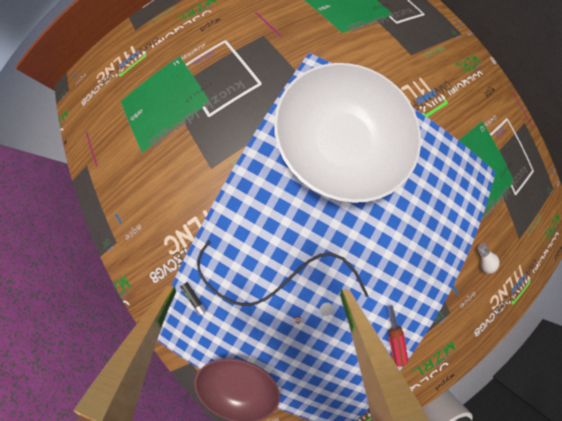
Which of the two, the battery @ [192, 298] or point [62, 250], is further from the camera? point [62, 250]
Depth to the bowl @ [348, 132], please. around 32.7 centimetres
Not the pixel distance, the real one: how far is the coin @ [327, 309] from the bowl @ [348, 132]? around 24.6 centimetres
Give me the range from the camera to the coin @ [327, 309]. around 31.7 centimetres
